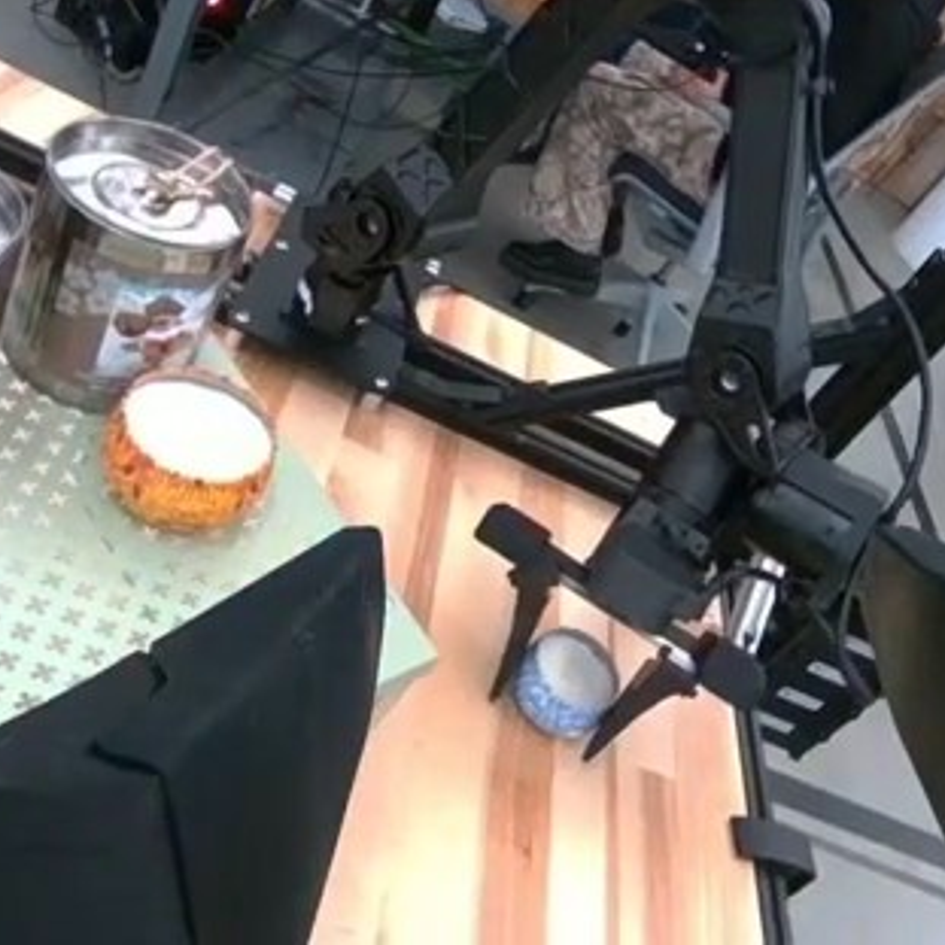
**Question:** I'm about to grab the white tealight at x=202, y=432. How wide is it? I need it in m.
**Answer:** That'd be about 0.055 meters.

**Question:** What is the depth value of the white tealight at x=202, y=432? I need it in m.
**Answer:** Close to 0.378 meters.

